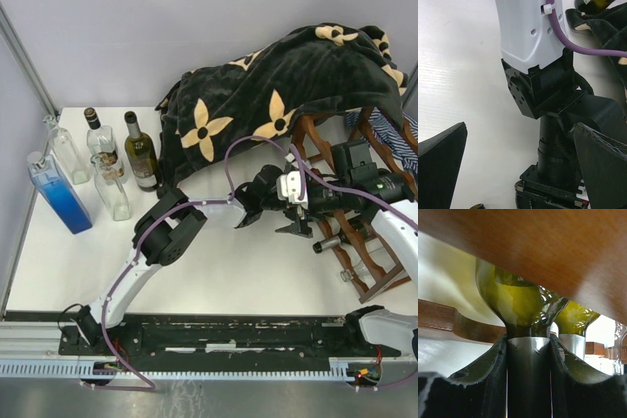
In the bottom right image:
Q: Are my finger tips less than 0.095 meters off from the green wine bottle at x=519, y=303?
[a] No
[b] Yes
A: b
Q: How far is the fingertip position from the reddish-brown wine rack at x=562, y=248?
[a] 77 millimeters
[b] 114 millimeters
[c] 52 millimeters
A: b
